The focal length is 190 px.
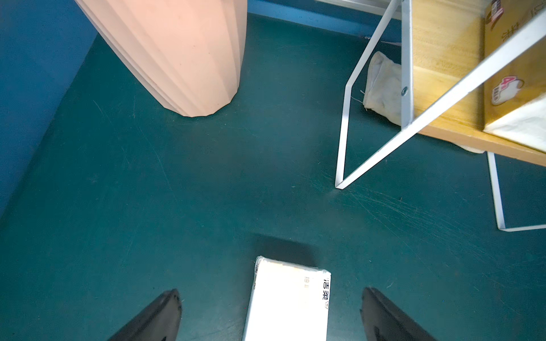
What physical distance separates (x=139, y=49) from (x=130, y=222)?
201 millimetres

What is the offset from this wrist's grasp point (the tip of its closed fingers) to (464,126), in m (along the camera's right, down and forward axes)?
(0.155, -0.090, 0.057)

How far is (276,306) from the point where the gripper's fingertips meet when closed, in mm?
139

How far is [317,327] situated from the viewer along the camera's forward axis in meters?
0.206

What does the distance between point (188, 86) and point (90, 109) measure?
194mm

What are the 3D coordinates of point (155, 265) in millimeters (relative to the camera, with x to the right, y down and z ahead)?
(-151, 106, 249)

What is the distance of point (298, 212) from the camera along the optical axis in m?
0.286

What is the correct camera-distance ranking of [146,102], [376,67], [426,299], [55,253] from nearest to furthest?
1. [55,253]
2. [426,299]
3. [146,102]
4. [376,67]

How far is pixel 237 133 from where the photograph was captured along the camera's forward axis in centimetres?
31.1

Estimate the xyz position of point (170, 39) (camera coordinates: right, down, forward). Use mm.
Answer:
(-91, -118, 172)

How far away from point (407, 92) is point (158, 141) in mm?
320

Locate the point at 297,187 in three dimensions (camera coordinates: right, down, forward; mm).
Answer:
(42, 14, 296)

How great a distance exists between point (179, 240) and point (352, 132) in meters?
0.315

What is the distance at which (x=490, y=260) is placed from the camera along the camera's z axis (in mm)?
294

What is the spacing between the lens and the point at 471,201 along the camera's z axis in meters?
0.318

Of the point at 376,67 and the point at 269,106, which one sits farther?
the point at 376,67

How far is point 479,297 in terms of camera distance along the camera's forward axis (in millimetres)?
278

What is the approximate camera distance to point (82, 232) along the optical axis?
252 millimetres

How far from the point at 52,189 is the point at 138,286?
0.581 ft

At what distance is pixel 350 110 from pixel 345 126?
3.4 centimetres

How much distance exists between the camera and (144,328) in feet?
0.220

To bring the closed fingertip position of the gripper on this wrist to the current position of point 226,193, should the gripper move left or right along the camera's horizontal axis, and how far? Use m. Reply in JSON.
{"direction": "left", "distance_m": 0.065}

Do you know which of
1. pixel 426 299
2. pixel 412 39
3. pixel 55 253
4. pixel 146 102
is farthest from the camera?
pixel 146 102

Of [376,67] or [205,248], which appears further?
[376,67]

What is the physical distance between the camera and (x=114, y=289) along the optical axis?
0.238 meters

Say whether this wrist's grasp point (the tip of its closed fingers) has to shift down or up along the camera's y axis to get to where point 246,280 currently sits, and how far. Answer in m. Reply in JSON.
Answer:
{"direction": "down", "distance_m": 0.077}

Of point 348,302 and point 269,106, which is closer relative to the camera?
point 348,302
